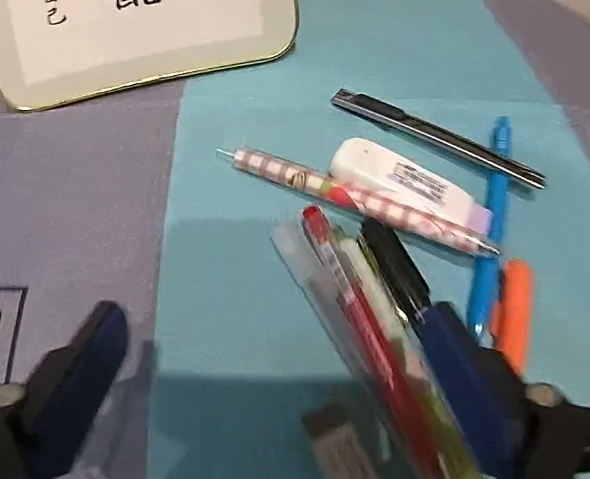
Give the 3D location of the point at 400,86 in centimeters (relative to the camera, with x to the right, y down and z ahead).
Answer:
(6.5, -9.2, 24.3)

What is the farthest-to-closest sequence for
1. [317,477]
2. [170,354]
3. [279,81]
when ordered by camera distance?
[279,81], [170,354], [317,477]

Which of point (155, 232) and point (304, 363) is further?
point (155, 232)

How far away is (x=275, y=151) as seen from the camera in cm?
21.0

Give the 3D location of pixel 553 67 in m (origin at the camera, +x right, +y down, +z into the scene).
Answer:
(0.208, -0.130, 0.275)

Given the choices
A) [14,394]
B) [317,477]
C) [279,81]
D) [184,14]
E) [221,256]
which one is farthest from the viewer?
[279,81]

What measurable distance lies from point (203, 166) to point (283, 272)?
0.069 meters

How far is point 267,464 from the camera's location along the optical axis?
0.137 meters

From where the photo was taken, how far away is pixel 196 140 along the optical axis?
0.211 meters

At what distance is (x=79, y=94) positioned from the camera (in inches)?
8.57

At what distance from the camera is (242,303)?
0.169 metres

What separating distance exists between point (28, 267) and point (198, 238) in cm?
8.2

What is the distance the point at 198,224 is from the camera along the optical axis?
186mm

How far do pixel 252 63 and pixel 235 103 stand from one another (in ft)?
0.116

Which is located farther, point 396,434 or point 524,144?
point 524,144

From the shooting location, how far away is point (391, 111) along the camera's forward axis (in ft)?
0.710

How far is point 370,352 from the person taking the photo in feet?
0.496

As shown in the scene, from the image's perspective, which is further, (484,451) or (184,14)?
(184,14)

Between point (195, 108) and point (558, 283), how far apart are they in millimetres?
211

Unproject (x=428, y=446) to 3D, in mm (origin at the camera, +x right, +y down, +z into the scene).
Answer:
(46, 73, 132)

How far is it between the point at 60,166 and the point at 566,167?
0.289 metres

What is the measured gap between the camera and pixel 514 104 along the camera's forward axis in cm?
24.4

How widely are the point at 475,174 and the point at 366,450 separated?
14.8 centimetres
